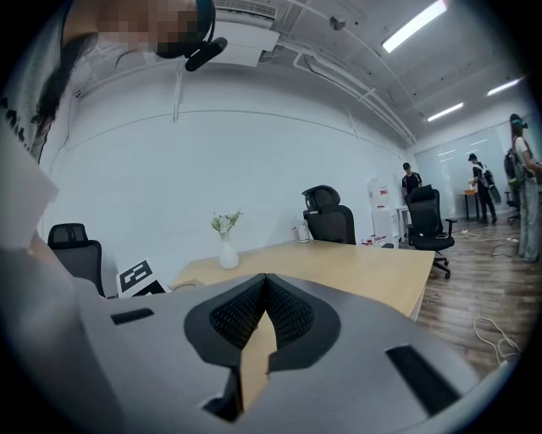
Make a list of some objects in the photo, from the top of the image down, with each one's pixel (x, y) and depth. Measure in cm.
black office chair: [328, 220]; 82.4 cm
white vase: [229, 258]; 62.8 cm

